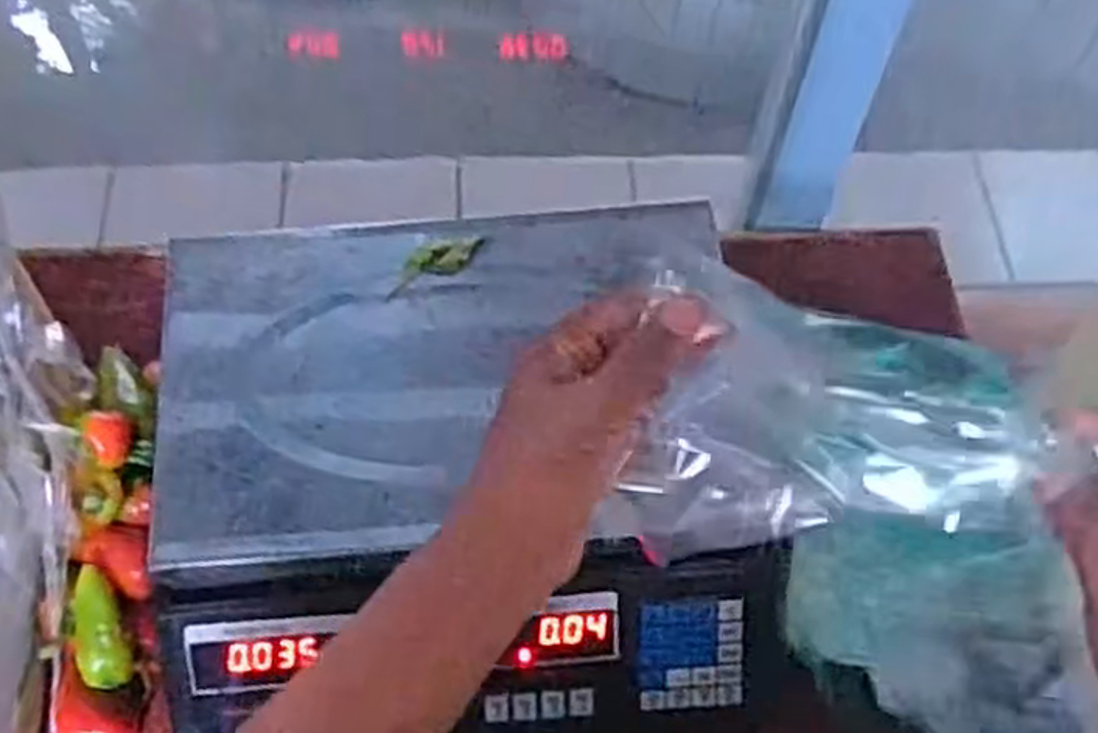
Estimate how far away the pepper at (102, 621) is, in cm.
63.3
